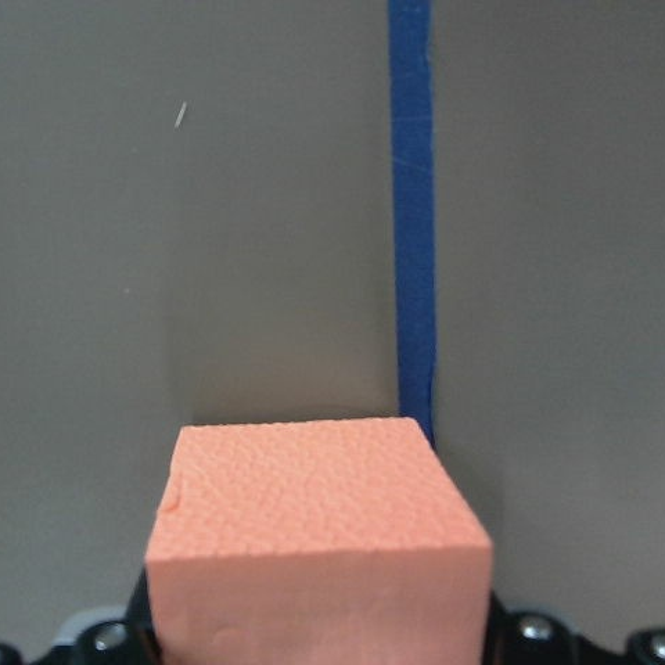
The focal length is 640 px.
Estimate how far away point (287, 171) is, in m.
0.157
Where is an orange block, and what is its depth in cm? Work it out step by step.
Pixel: (313, 543)
Opposite edges: (150, 541), (489, 541)
Size in the image = 489 - 150 = 339 px
Physical size: about 5.9 cm
Distance = focal length * physical size / size in the image = 640 * 5.9 / 339 = 11.1 cm
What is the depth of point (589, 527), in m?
0.169
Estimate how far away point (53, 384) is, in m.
0.169
